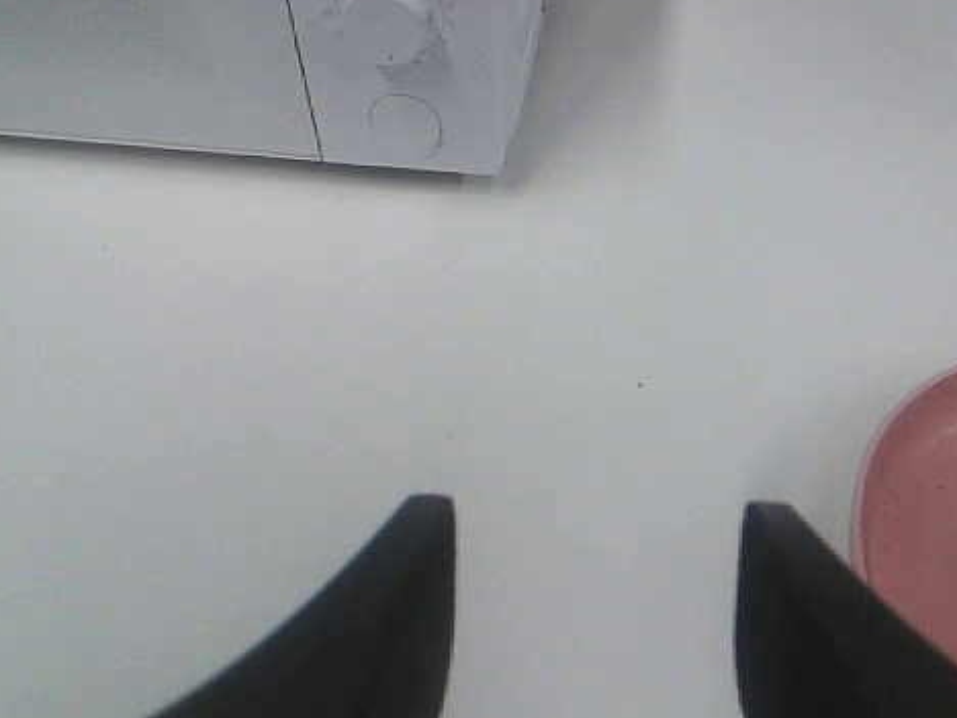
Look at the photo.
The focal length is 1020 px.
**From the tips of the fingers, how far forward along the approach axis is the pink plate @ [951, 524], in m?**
approximately 0.231 m

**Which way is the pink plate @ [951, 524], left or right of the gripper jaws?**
right

